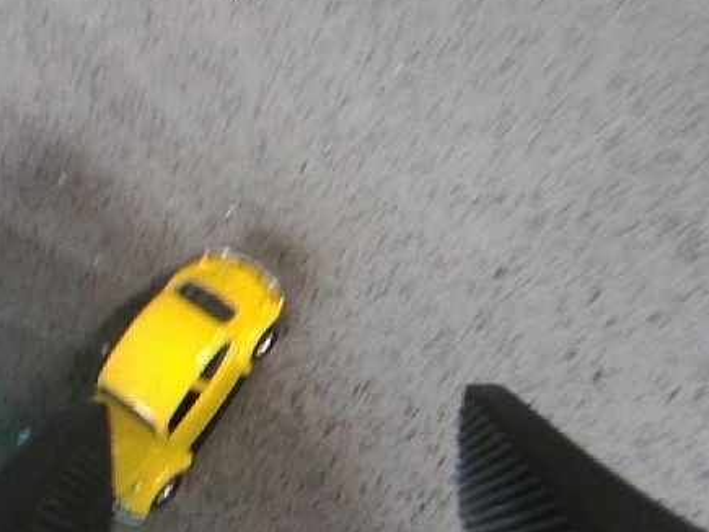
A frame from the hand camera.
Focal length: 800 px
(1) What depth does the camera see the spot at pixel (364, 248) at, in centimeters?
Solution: Approximately 35.6 cm.
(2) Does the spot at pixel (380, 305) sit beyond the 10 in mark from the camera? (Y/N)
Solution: Y.
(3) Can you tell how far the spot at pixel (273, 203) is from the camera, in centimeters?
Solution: Approximately 36.9 cm.
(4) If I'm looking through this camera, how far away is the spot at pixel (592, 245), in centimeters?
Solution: Approximately 33.8 cm.
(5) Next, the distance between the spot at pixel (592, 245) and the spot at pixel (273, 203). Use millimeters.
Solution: Approximately 141 mm.
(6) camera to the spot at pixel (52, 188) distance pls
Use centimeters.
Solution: Approximately 39.4 cm.
